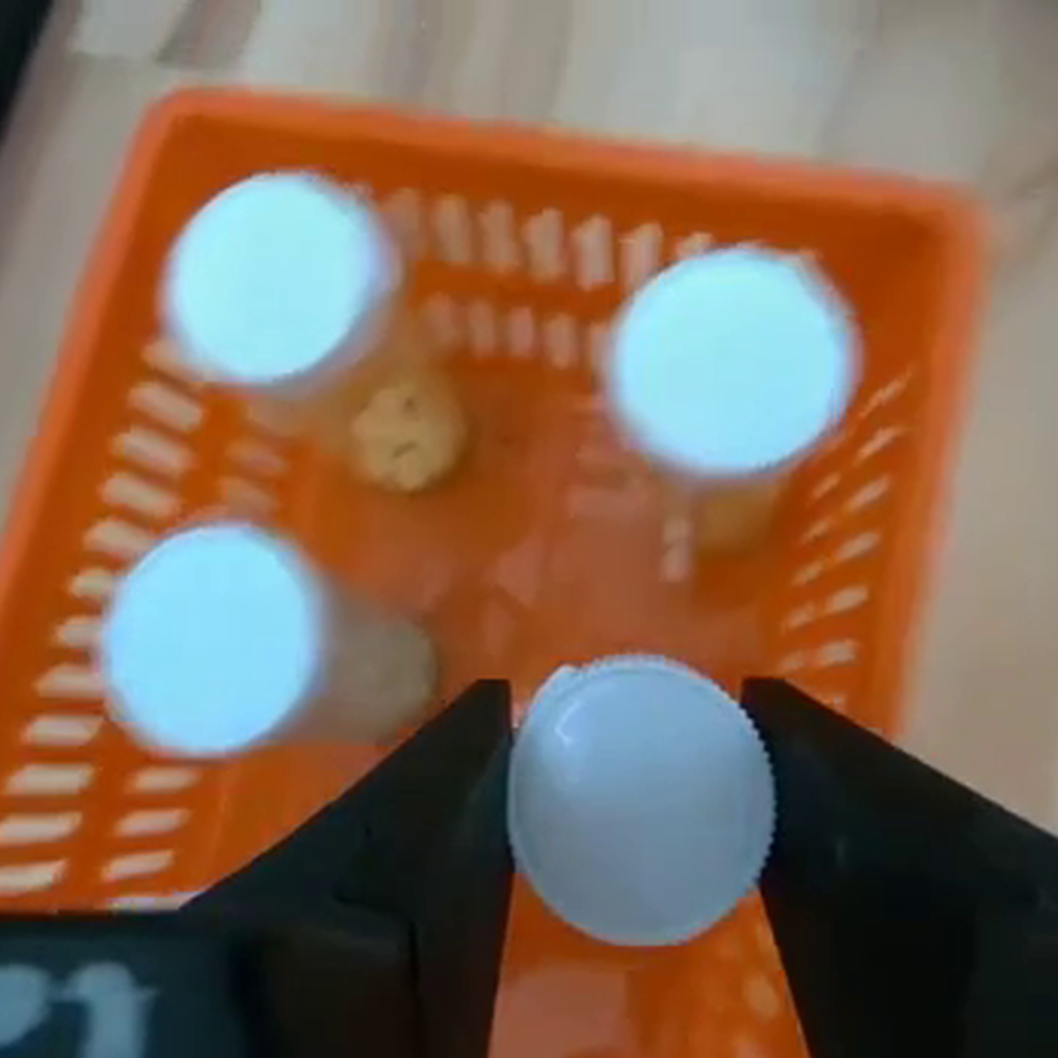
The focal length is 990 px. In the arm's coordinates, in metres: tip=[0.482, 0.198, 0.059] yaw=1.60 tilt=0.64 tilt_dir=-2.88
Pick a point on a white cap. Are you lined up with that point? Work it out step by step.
White cap: pixel (641, 768)
Going straight down, the gripper lands at: (640, 726)
Offset right in the picture ≈ 0.002 m
Offset up in the picture ≈ -0.006 m
Picture right, in the arm's axes = (cos(yaw), sin(yaw)) = (cos(1.60), sin(1.60)) = (-0.029, 1.000)
Picture up, in the arm's axes = (-sin(yaw), cos(yaw)) = (-1.000, -0.029)
Move = offset right * picture right + offset up * picture up = 0.002 * (-0.029, 1.000) + (-0.006) * (-1.000, -0.029) = (0.006, 0.002) m
Target = tip + move = (0.482, 0.198) + (0.006, 0.002) = (0.488, 0.200) m
Distance to move = sqrt(0.006^2 + 0.002^2) = 0.006 m
Lined up (within 0.02 m)? 0.006 < 0.02, so yes
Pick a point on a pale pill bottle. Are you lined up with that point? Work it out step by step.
Pale pill bottle: pixel (289, 319)
Going straight down, the gripper lands at: (640, 726)
Offset right in the picture ≈ -0.038 m
Offset up in the picture ≈ 0.045 m
Picture right, in the arm's axes = (cos(yaw), sin(yaw)) = (cos(1.60), sin(1.60)) = (-0.029, 1.000)
Picture up, in the arm's axes = (-sin(yaw), cos(yaw)) = (-1.000, -0.029)
Move = offset right * picture right + offset up * picture up = -0.038 * (-0.029, 1.000) + 0.045 * (-1.000, -0.029) = (-0.044, -0.039) m
Target = tip + move = (0.482, 0.198) + (-0.044, -0.039) = (0.438, 0.159) m
Distance to move = sqrt((-0.044)^2 + (-0.039)^2) = 0.059 m
Lined up (within 0.02 m)? 0.059 >= 0.02, so no
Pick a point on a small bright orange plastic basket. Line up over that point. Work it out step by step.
Small bright orange plastic basket: pixel (62, 820)
Going straight down, the gripper lands at: (640, 726)
Offset right in the picture ≈ -0.079 m
Offset up in the picture ≈ -0.010 m
Picture right, in the arm's axes = (cos(yaw), sin(yaw)) = (cos(1.60), sin(1.60)) = (-0.029, 1.000)
Picture up, in the arm's axes = (-sin(yaw), cos(yaw)) = (-1.000, -0.029)
Move = offset right * picture right + offset up * picture up = -0.079 * (-0.029, 1.000) + (-0.010) * (-1.000, -0.029) = (0.012, -0.079) m
Target = tip + move = (0.482, 0.198) + (0.012, -0.079) = (0.494, 0.119) m
Distance to move = sqrt(0.012^2 + (-0.079)^2) = 0.080 m
Already lined up (within 0.02 m)? 0.080 >= 0.02, so no
